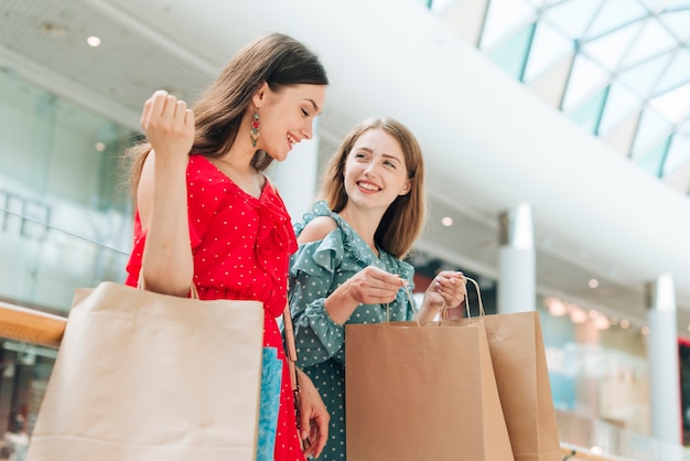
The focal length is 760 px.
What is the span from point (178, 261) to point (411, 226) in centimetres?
149

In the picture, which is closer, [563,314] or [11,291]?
[11,291]

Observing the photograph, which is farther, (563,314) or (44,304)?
(563,314)

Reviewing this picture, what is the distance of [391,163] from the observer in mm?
2660

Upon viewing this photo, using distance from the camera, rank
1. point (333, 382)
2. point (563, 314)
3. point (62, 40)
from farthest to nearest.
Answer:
point (563, 314), point (62, 40), point (333, 382)

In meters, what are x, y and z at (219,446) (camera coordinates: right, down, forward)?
(-0.21, 0.36, 1.28)

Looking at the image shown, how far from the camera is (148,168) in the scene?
1.61 metres

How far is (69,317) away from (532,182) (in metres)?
10.8

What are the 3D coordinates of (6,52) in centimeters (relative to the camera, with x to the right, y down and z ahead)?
(-380, -199, 856)

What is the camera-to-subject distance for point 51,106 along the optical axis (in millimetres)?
9461

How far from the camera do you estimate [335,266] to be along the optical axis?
2404 mm

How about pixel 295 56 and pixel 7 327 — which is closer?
pixel 7 327

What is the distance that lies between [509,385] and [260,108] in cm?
96

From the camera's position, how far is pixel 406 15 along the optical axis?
350 inches

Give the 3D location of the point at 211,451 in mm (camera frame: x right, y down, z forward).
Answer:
(-223, 368, 1274)

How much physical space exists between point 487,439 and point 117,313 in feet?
3.20

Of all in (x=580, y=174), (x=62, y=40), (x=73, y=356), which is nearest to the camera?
(x=73, y=356)

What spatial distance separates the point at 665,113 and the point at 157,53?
1130cm

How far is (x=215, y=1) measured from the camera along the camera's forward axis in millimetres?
6863

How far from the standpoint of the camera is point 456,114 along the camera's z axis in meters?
9.80

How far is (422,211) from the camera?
2850 millimetres

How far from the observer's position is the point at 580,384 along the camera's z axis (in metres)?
21.4

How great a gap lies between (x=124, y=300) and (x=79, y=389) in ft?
0.53
